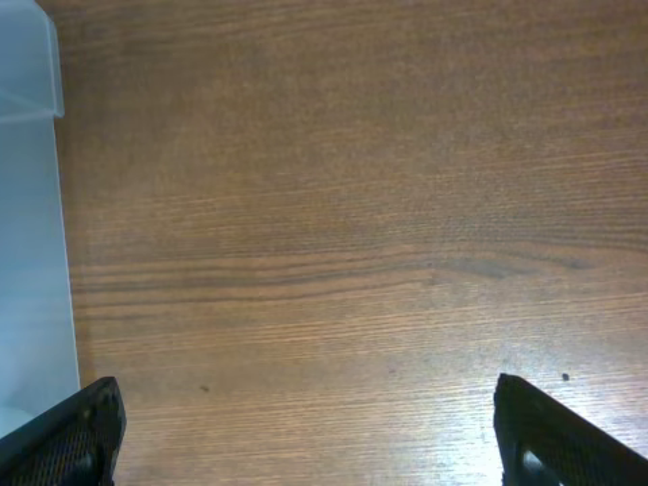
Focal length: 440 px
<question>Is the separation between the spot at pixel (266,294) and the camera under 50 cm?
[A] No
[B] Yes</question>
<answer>B</answer>
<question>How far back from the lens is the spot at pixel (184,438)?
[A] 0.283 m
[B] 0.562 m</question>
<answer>A</answer>
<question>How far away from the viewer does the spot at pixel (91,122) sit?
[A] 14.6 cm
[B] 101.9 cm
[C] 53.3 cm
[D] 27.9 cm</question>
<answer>D</answer>
